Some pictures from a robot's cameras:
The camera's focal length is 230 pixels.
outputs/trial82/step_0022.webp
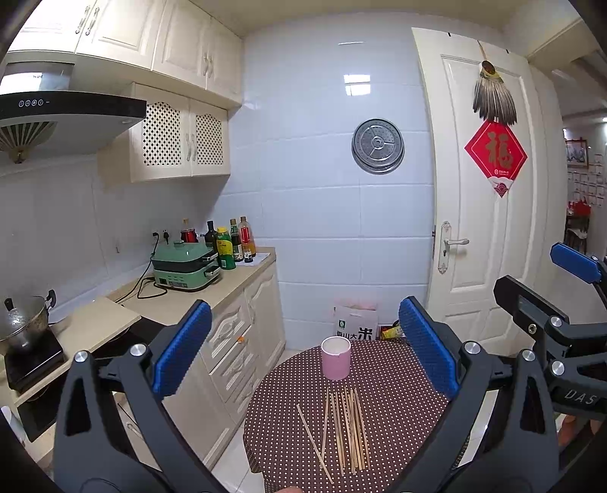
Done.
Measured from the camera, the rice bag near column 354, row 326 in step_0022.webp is 122.9 centimeters away.
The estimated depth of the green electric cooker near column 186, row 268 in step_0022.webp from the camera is 92.4 centimeters.
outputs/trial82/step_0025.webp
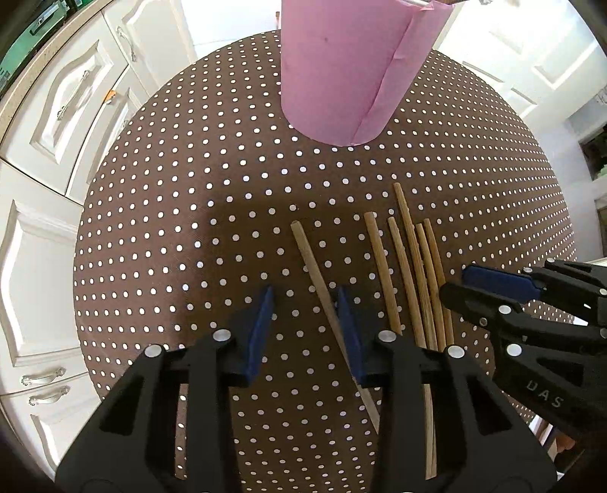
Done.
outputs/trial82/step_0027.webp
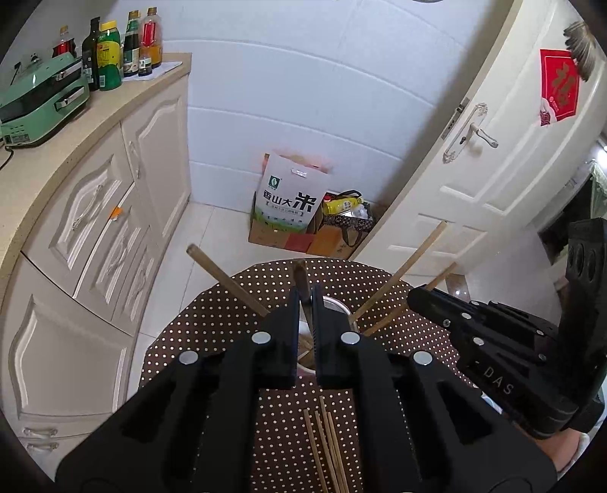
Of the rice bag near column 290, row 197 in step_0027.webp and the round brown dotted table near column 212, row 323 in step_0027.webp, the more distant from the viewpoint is the rice bag.
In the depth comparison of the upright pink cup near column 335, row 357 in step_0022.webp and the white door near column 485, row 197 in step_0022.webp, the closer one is the upright pink cup.
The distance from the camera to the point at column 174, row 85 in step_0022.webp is 77.1 centimeters.
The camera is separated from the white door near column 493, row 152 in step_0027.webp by 59.2 centimeters.
